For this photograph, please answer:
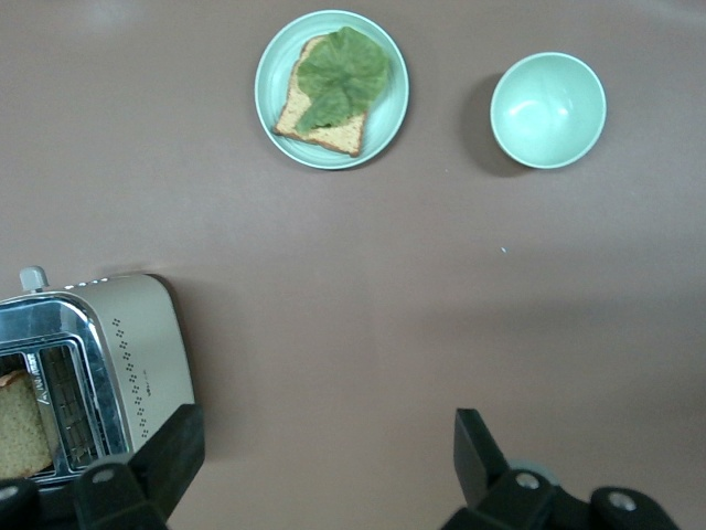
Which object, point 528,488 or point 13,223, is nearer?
point 528,488

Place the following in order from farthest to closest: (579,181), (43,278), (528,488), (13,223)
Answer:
(13,223), (579,181), (43,278), (528,488)

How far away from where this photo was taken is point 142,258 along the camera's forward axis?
614 millimetres

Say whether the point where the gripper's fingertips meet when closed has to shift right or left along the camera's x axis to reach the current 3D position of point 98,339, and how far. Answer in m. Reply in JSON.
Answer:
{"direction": "left", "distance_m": 0.260}

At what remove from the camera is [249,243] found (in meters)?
0.60

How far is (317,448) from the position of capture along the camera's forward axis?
0.63m

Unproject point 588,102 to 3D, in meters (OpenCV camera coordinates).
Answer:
(0.288, -0.208, 0.526)

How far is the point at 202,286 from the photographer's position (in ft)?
2.02

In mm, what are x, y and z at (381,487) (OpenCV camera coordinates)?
(37, 324, 633)

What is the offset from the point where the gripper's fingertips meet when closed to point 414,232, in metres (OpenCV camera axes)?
(0.090, -0.114, 0.425)

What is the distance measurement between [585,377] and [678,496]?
0.728 feet

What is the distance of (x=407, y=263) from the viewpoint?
594 mm

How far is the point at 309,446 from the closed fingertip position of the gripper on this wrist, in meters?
0.51

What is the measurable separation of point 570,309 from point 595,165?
0.647ft

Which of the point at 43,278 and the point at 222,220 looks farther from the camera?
the point at 222,220

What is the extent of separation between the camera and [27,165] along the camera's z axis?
0.61 m

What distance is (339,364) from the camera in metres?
0.62

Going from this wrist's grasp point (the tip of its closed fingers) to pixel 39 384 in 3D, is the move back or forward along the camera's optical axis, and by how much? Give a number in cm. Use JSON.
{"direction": "forward", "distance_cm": 28.8}

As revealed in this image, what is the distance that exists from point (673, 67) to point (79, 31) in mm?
792

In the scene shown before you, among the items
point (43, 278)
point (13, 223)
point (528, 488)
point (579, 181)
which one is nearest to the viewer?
point (528, 488)

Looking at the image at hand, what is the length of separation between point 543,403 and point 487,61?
18.74 inches

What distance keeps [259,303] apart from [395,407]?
0.812 ft

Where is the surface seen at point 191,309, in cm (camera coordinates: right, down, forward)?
(-24.0, 5.8, 61.9)

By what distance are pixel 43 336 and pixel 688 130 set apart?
2.651ft

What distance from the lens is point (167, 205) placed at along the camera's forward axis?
0.60m

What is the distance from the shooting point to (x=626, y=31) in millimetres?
545
